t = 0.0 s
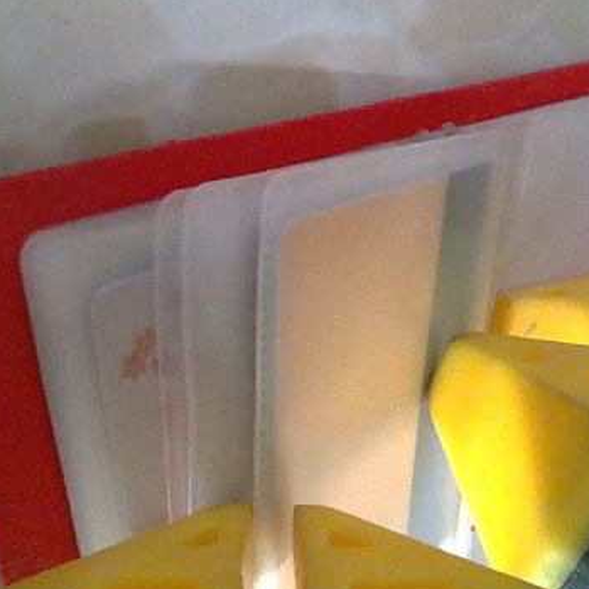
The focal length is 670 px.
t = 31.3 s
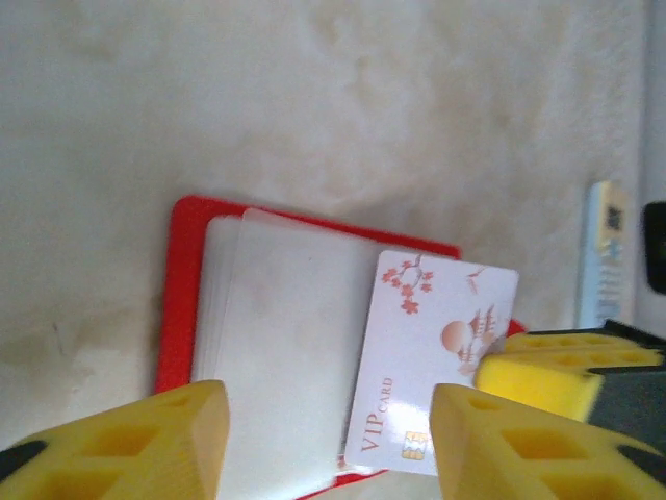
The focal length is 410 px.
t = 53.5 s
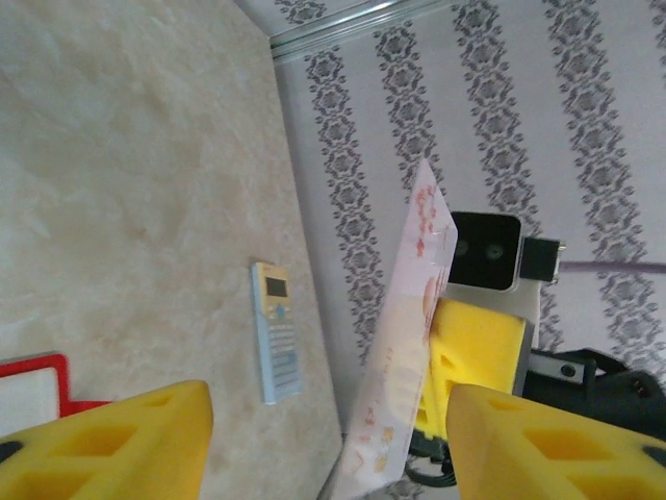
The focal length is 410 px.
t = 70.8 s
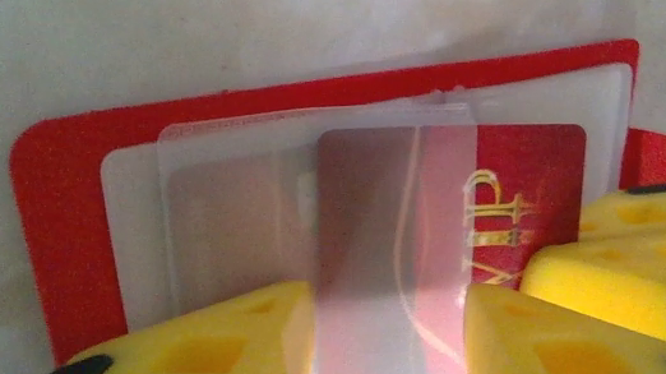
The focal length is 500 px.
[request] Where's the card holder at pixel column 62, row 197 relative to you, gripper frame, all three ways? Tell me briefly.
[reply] 0.047 metres left, 0.031 metres up and 0.009 metres back in the hand's frame.
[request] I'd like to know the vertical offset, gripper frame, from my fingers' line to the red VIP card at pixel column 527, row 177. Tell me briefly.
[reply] You need 0.019 metres up.
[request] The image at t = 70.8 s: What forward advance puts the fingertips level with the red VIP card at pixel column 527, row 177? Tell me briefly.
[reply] 0.015 metres or so.
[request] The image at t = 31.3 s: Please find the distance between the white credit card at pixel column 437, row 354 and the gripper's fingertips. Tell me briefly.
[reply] My estimate: 0.075 metres.
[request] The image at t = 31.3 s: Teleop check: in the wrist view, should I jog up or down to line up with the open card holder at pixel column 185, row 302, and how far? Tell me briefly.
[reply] Should be 0.007 metres up.
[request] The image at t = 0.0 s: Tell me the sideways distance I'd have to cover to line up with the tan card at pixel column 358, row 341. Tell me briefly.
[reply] Maybe 0.013 metres right.
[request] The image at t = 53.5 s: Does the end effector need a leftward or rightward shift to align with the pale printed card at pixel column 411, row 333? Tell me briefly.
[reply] Right, I think.
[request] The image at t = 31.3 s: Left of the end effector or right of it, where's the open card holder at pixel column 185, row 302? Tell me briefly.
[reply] It's left for the open card holder at pixel column 185, row 302.
